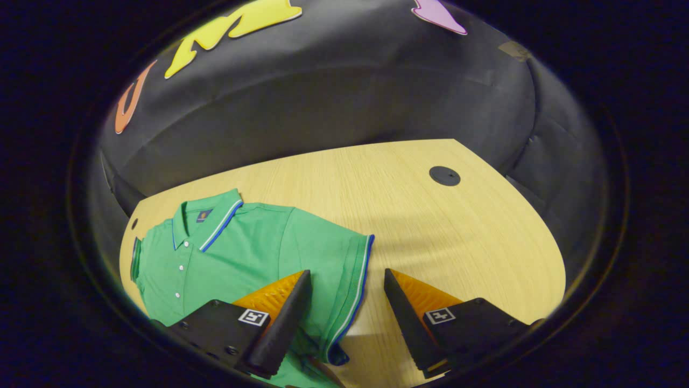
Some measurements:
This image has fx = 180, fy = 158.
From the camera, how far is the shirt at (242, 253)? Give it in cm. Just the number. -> 17
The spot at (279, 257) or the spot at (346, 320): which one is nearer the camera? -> spot at (346, 320)
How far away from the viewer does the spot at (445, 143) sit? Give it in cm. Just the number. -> 35
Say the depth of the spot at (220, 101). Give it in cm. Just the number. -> 21
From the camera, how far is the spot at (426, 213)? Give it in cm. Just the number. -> 20
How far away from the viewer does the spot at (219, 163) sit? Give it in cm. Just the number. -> 32
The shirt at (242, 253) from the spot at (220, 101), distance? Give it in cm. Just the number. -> 31
